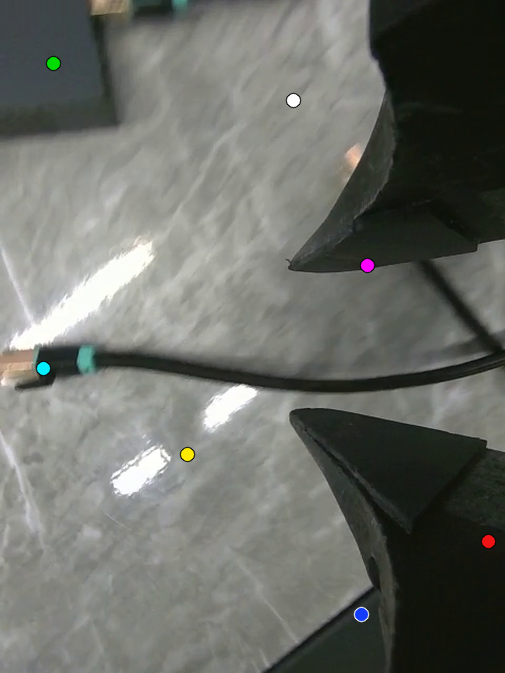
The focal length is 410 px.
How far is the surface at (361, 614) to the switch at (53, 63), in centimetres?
25.7

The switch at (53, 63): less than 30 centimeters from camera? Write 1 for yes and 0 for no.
1

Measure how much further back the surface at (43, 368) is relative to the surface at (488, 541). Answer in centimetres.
9.4

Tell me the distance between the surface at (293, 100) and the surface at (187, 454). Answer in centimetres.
15.5

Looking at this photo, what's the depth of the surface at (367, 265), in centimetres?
13.0

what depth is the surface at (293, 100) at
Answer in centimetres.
16.8

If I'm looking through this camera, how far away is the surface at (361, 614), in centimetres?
19.1

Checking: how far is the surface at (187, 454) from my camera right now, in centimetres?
17.8

